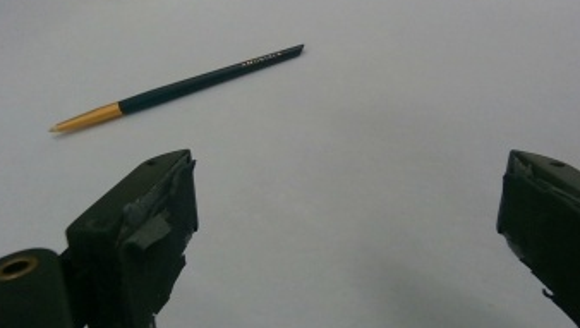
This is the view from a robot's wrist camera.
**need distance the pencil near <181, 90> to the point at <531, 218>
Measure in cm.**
Around 18.4 centimetres.

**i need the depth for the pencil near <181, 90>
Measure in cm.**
Around 21.3 centimetres.

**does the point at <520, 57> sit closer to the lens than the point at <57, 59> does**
Yes.

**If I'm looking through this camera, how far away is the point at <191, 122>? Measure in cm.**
Around 20.2 centimetres.

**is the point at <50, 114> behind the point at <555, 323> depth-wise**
Yes.

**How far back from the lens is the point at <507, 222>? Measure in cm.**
Around 8.9 centimetres.

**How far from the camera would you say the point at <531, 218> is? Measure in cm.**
Around 8.0 centimetres.

